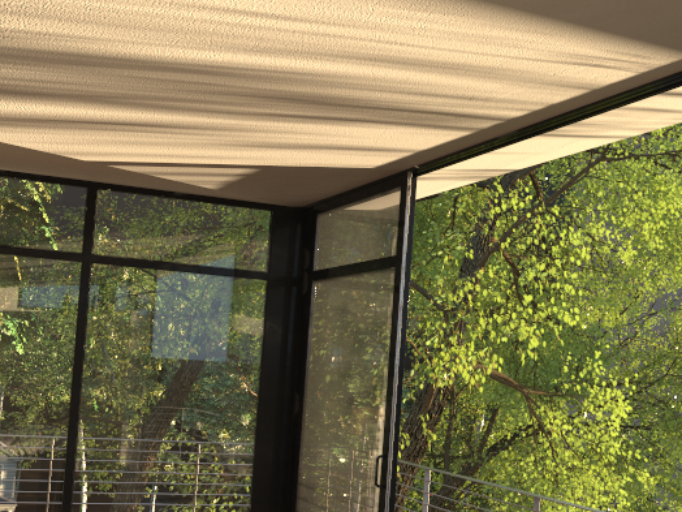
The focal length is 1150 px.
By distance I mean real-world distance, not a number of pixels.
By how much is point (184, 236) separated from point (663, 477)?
13098mm

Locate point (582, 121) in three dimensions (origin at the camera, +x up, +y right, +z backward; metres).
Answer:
(0.56, 1.01, -4.77)

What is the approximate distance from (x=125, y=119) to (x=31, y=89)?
1.99 ft

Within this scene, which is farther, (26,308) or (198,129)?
(26,308)

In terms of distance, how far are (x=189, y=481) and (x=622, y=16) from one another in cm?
527

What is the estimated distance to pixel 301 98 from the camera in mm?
3886

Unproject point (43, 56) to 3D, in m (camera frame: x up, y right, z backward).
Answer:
(0.51, -0.75, -3.12)

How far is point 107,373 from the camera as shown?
7384mm

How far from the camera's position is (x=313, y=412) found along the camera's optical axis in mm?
7233

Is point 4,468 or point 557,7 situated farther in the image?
point 4,468

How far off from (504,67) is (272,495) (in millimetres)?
4742

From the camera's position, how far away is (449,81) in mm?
3719

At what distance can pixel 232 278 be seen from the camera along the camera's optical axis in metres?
7.67

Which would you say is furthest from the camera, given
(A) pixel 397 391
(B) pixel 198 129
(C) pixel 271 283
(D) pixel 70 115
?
(C) pixel 271 283

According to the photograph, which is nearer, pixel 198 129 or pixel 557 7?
pixel 557 7

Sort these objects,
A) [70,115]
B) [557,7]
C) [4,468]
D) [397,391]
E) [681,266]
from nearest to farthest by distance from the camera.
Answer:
[557,7] < [70,115] < [397,391] < [4,468] < [681,266]

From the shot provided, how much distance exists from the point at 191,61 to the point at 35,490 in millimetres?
4626

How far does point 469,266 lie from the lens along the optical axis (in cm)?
1255

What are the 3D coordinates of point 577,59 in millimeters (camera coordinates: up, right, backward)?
(597, 716, -3467)

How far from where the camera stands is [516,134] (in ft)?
16.1

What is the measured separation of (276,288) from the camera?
776cm

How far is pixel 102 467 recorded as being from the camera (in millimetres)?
7333

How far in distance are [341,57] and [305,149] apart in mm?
1809
